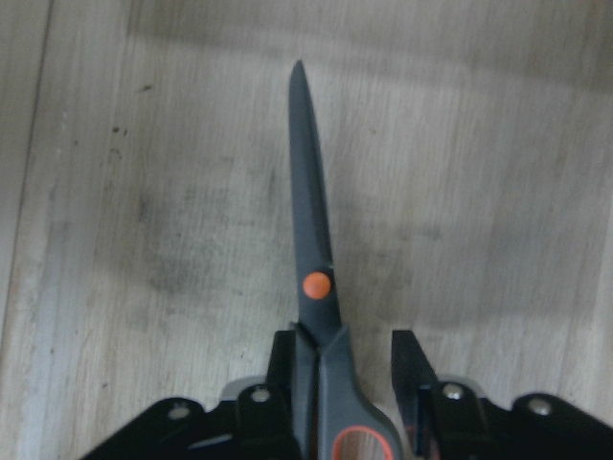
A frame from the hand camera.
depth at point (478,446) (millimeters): 86
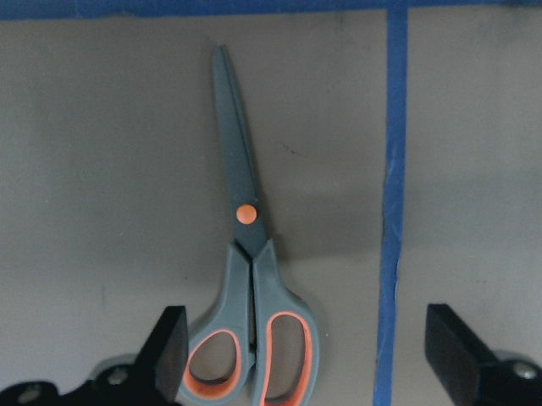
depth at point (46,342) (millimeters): 214
